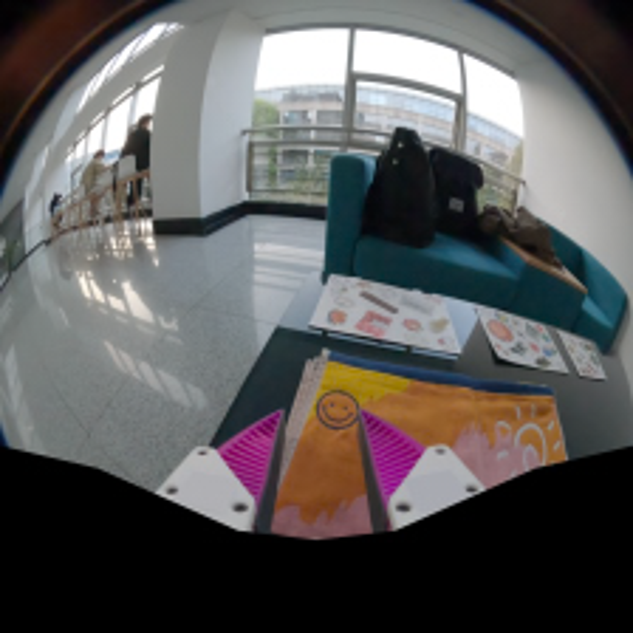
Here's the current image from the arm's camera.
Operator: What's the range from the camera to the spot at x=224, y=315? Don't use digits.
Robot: one thousand one hundred millimetres
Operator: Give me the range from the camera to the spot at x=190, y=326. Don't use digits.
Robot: one thousand fifteen millimetres
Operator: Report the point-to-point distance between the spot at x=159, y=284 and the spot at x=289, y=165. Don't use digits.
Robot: one thousand nine hundred seventy-one millimetres
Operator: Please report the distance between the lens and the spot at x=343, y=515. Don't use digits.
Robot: one hundred thirty-one millimetres
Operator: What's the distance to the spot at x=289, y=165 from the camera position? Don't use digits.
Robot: two thousand four hundred six millimetres
